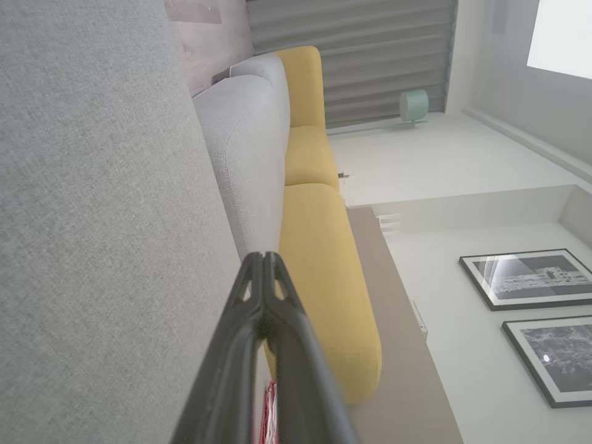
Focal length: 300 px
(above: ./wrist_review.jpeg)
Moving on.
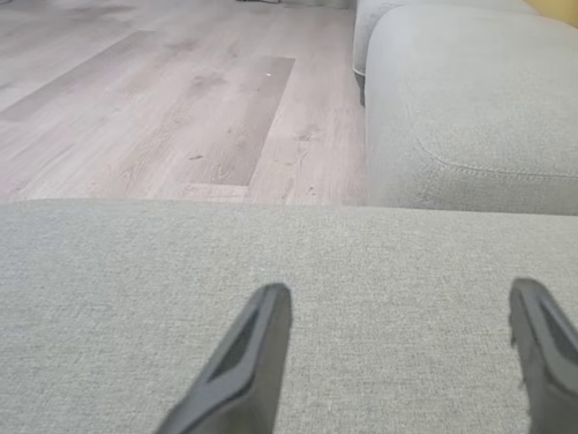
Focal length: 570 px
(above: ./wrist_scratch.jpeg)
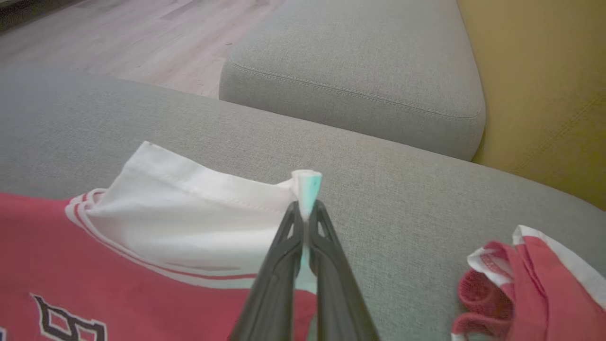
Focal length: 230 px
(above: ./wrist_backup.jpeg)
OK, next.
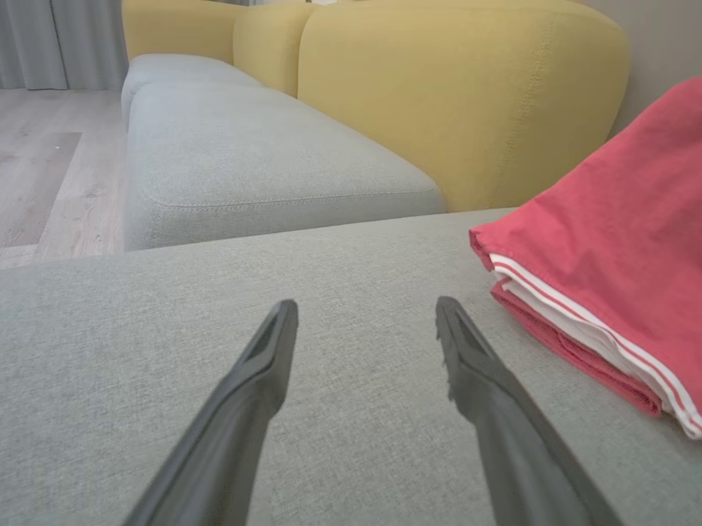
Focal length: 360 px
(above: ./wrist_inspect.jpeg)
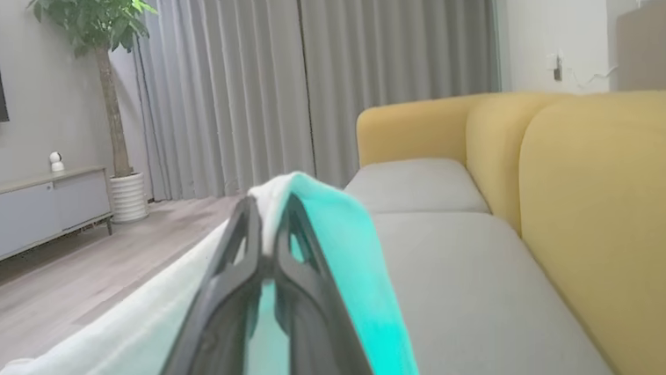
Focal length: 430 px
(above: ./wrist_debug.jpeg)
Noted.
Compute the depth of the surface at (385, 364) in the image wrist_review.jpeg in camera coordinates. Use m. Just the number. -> 1.09
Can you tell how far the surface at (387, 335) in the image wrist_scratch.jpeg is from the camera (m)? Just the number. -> 0.29
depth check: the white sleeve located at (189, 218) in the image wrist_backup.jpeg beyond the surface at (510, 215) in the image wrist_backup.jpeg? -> No
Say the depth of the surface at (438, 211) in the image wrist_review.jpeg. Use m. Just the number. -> 2.17
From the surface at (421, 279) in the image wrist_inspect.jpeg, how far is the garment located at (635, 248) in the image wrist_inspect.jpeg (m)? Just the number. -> 0.16
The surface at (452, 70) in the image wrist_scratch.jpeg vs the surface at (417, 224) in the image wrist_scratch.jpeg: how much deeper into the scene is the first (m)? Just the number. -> 0.47
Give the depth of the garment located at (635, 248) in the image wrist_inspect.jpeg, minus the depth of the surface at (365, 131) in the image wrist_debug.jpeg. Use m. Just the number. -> -2.57
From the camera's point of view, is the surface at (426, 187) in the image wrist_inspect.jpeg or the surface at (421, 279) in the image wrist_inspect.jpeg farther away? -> surface at (426, 187) in the image wrist_inspect.jpeg
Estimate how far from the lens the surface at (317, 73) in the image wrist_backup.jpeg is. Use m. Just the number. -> 0.45
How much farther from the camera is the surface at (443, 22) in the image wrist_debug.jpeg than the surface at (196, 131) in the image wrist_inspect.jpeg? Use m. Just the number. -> 2.68
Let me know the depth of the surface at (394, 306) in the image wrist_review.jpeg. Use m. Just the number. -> 1.34
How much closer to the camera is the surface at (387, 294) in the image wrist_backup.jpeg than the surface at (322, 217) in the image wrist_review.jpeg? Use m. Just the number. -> 1.30
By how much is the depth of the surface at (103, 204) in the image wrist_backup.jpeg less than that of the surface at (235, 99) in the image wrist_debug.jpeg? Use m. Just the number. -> 3.65
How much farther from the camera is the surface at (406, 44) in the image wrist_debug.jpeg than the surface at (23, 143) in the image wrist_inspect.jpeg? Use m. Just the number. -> 1.84
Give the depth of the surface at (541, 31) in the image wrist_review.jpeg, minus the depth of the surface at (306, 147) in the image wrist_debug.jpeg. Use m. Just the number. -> -1.22
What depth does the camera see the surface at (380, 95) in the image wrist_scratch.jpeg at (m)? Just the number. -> 1.05
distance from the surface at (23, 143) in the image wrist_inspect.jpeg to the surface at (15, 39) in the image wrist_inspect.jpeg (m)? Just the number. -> 1.73
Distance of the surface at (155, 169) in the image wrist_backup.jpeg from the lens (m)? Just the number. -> 0.11
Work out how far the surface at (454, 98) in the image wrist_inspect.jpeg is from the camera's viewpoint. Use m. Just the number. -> 0.74
